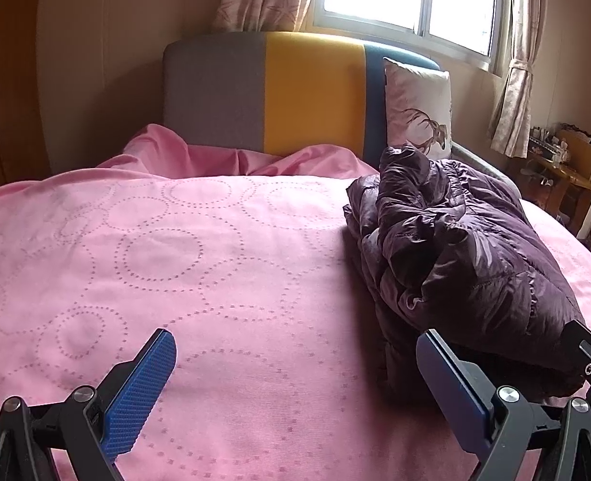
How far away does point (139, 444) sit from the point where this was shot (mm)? 142 millimetres.
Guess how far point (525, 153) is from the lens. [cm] 127.2 centimetres.
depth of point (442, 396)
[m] 0.082 metres.
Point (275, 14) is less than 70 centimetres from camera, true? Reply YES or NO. NO.
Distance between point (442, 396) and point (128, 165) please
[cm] 80.0 centimetres.
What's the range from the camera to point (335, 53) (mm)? 957 millimetres.
